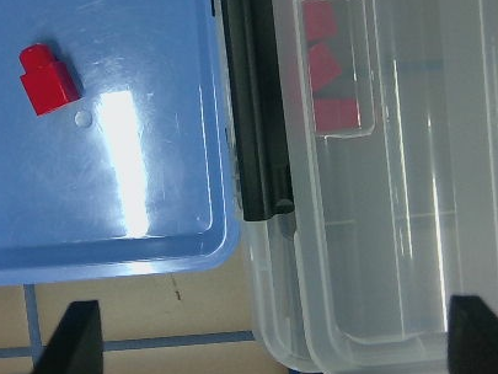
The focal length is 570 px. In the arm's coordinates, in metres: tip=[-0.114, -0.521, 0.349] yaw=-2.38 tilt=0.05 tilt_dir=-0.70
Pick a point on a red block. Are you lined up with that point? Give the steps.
Red block: at (49, 87)
Going straight down, the gripper lands at: (252, 183)
Gap right in the picture ~ -0.165 m
Gap up in the picture ~ 0.054 m
Picture right, in the arm's axes = (cos(yaw), sin(yaw)) = (cos(-2.38), sin(-2.38)) = (-0.724, -0.690)
Picture up, in the arm's axes = (-sin(yaw), cos(yaw)) = (0.690, -0.724)
Move = gap right * picture right + gap up * picture up = -0.165 * (-0.724, -0.690) + 0.054 * (0.690, -0.724) = (0.157, 0.075) m
Target = tip + move = (-0.114, -0.521) + (0.157, 0.075) = (0.043, -0.446) m
Distance to move = sqrt(0.157**2 + 0.075**2) = 0.174 m
Lined up (within 0.02 m)? 0.174 >= 0.02, so no
